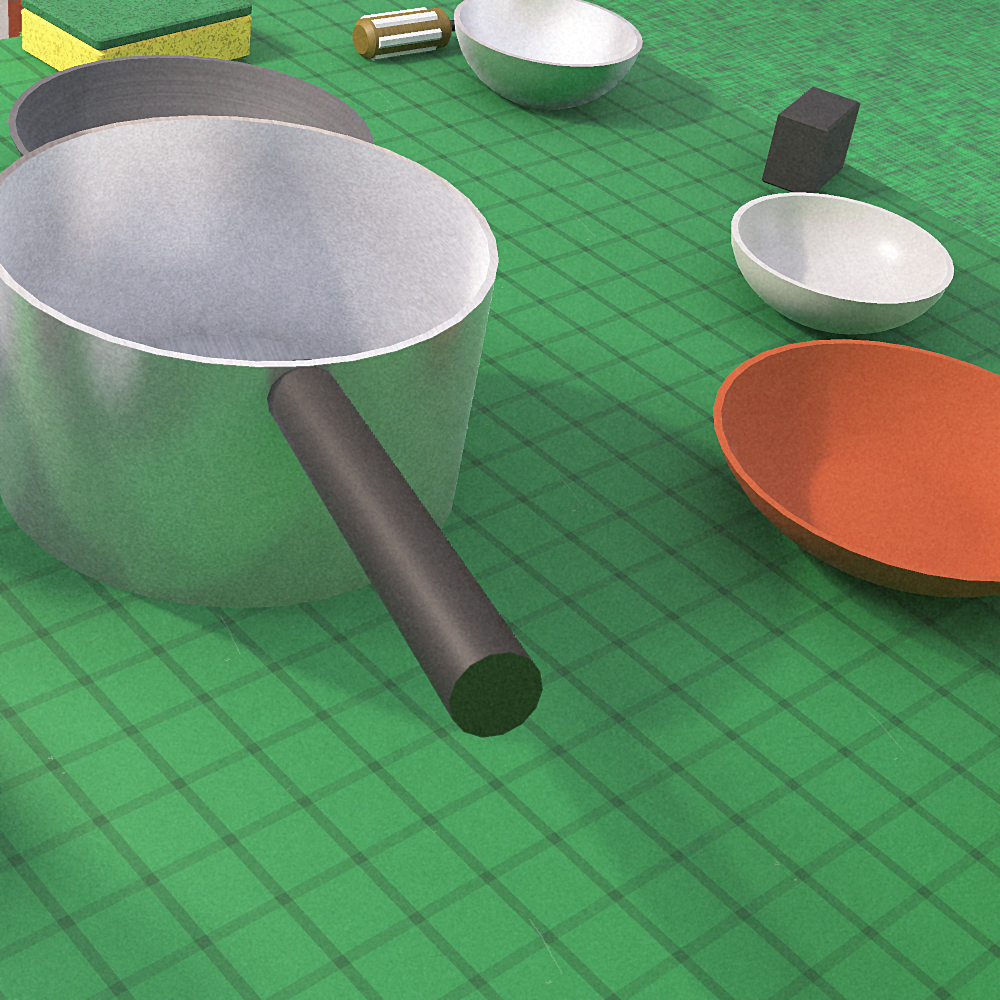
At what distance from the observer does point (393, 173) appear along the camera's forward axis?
642 mm

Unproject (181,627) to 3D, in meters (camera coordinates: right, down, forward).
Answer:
(-0.102, 0.041, 0.561)

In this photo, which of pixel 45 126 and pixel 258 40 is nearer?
pixel 45 126

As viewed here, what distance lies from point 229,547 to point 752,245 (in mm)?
340

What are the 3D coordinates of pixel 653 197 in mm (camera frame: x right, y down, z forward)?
(75, -148, 859)

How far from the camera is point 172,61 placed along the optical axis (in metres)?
0.803

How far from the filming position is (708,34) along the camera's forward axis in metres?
2.848

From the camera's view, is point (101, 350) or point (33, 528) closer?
point (101, 350)

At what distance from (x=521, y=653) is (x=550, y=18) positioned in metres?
0.652

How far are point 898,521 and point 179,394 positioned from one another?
11.13 inches

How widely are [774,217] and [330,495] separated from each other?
0.406 meters

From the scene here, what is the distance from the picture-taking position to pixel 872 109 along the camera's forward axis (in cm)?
268.9

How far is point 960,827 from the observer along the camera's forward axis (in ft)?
1.761

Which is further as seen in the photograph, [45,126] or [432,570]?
[45,126]

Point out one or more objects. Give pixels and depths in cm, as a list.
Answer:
- bowl (547, 41): 96.4 cm
- screwdriver (402, 33): 94.0 cm

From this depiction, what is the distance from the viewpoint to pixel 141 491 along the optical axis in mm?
544

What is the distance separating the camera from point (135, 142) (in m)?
0.635

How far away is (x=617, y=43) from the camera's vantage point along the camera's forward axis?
0.946m
